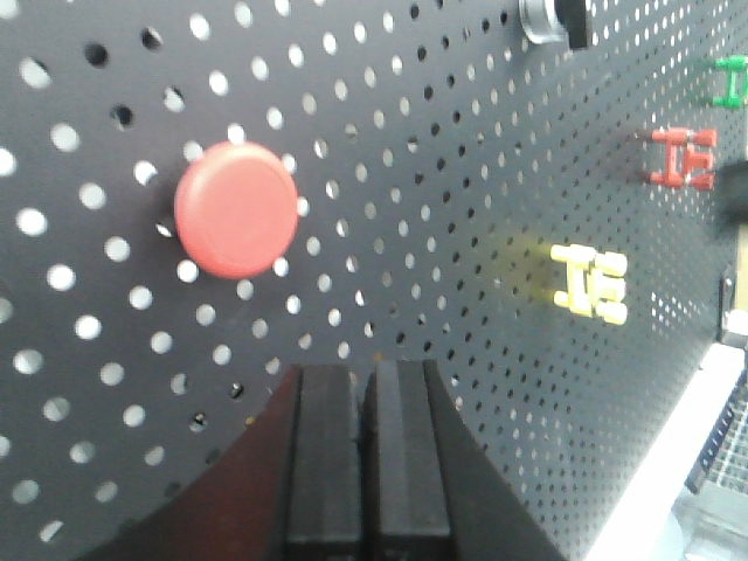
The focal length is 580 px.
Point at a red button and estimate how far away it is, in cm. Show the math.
Position in the image: (236, 210)
Opposite edges: (189, 256), (283, 163)
Size in the image = sqrt((283 - 189)**2 + (256 - 163)**2) = 132 px
True size ~ 4.0 cm
Distance = focal length * true size / size in the image = 580 * 4.0 / 132 = 17.6 cm
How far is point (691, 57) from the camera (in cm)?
47.8
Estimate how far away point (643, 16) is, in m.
0.399
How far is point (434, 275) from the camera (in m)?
0.279
